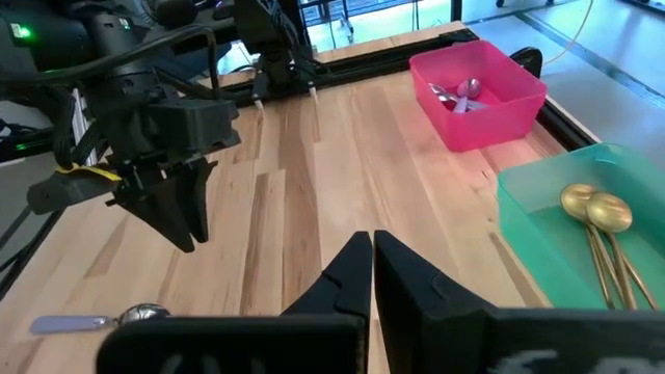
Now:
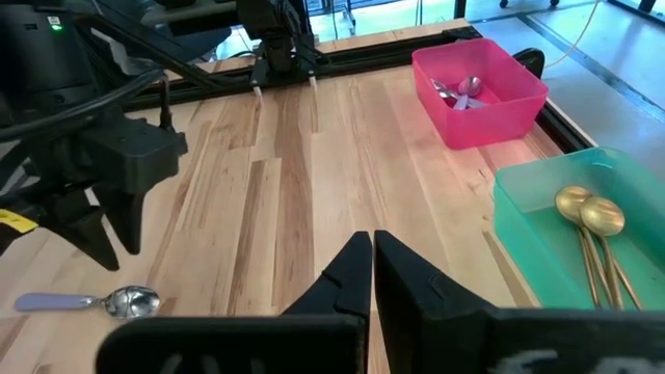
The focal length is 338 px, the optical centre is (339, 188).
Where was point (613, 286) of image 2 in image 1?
[624, 283]
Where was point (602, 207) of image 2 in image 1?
[608, 203]
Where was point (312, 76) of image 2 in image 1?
[312, 87]
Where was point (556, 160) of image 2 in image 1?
[559, 158]
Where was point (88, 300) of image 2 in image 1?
[101, 320]
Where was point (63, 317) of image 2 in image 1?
[78, 337]
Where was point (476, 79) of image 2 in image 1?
[475, 81]
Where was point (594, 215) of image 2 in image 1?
[601, 212]
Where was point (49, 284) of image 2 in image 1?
[63, 305]
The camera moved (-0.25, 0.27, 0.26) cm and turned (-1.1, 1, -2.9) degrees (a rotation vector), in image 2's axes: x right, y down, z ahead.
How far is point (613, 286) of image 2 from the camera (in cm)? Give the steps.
Match in image 1: (624, 283)
Lens distortion: small
Without the rotation = (624, 283) rotated by (1.1, -1, 2.9) degrees = (608, 289)
Shift in x = 608 - 613 = -5 px, too small to triangulate
Depth by eye ≈ 28.0 cm
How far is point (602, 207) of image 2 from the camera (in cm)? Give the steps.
Match in image 1: (608, 203)
Lens distortion: small
Without the rotation = (608, 203) rotated by (1.1, -1, 2.9) degrees = (597, 210)
Shift in x = 597 - 602 = -5 px, too small to triangulate
Depth by eye ≈ 31.7 cm
